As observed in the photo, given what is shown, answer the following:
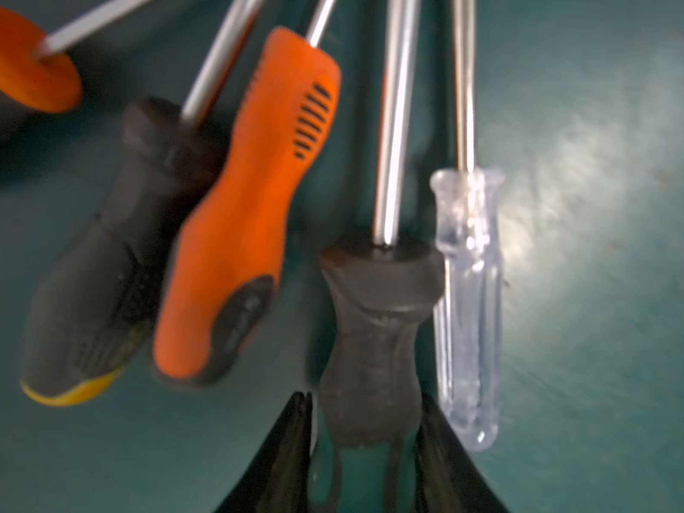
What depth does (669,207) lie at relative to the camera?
6.4 cm

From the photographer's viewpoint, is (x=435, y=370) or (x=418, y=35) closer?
(x=418, y=35)

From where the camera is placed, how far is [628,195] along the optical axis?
0.212 feet

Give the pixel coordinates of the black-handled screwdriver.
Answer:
(373,319)

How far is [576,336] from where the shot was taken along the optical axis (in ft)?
0.262

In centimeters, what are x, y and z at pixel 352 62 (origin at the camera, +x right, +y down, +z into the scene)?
(0.3, -4.2, 6.5)

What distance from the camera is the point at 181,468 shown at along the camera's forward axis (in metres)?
0.130

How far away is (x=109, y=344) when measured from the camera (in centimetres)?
7.8

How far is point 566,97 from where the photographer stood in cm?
6.0

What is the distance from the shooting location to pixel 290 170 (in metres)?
0.065

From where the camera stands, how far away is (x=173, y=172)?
0.217 ft

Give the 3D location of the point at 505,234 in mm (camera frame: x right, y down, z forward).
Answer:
(44, -6, 73)

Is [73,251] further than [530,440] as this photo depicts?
No

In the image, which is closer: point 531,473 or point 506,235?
point 506,235

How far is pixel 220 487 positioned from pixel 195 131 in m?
0.137

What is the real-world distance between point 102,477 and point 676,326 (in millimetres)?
226

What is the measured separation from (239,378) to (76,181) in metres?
0.074

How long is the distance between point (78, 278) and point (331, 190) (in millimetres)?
63
